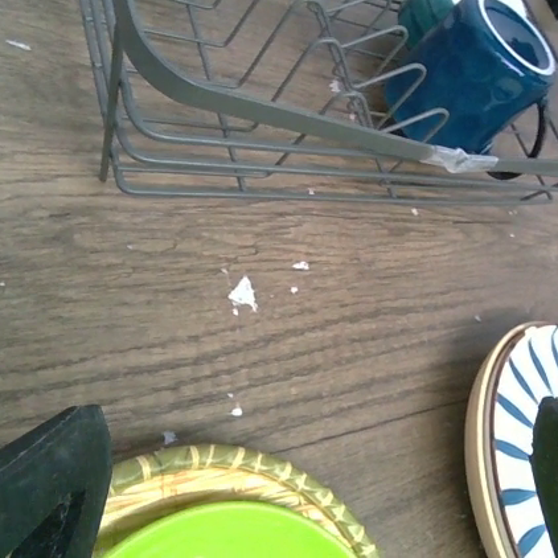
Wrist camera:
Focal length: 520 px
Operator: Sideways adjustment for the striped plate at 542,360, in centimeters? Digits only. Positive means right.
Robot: +14.6
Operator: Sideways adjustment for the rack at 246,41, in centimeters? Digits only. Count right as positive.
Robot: -4.9
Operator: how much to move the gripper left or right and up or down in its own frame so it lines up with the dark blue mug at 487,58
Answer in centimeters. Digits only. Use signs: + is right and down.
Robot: (+10.3, -4.2)
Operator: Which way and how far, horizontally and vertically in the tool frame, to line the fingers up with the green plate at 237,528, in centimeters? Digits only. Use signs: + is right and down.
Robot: (-3.0, +10.3)
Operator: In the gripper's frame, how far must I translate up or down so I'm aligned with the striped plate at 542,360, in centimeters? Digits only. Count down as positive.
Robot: +13.7
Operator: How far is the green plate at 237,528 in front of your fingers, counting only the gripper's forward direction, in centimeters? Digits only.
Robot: 5.6
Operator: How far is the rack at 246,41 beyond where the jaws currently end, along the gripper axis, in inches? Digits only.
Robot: 12.1
